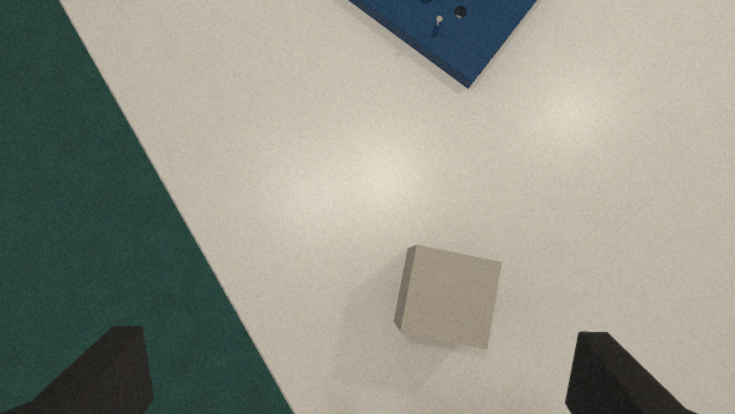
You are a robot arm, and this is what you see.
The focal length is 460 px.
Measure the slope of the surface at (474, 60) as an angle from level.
Roughly 0 deg
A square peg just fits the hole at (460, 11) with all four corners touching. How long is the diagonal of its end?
Roughly 0.011 metres
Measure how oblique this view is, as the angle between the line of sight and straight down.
Roughly 8 deg
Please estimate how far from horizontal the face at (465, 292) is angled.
Roughly 0 deg
